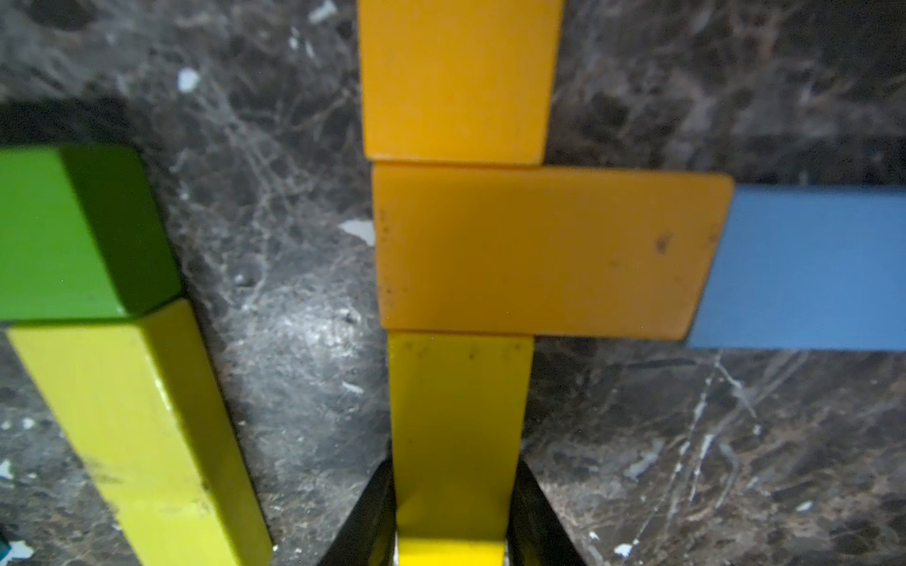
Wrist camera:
Query: how much distance between gripper fingers and the short blue block @ (807,279)
Use millimetres.
Result: 90
Query: how much distance between gripper fingers and the green block @ (86,260)
Use millimetres.
Result: 94
Query: how much distance between gripper fingers and the orange block @ (621,256)
Use millimetres.
Result: 75
